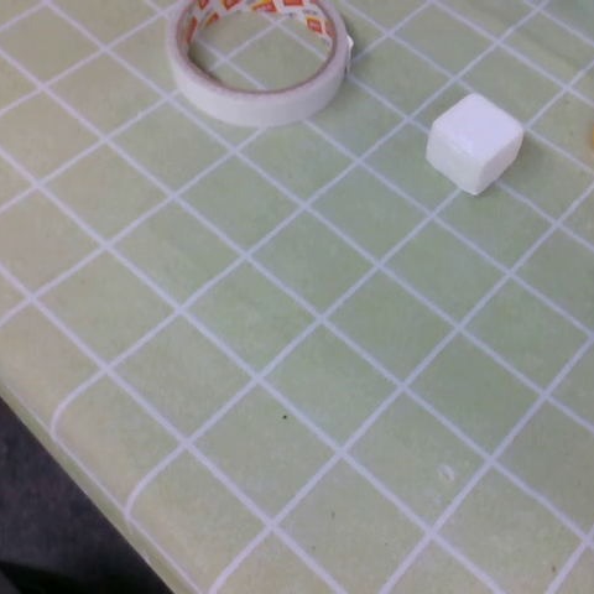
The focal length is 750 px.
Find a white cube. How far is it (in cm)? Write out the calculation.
Position in the image: (475, 139)
Endpoints: (447, 175), (499, 108)
Size in the image = √((499 − 447)² + (175 − 108)²) = 85 px
True size ≈ 4.2 cm
Distance from the camera = focal length × true size / size in the image = 750 × 4.2 / 85 = 37.1 cm
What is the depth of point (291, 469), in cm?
31.0
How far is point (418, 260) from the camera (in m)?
0.37
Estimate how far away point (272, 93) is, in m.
0.39
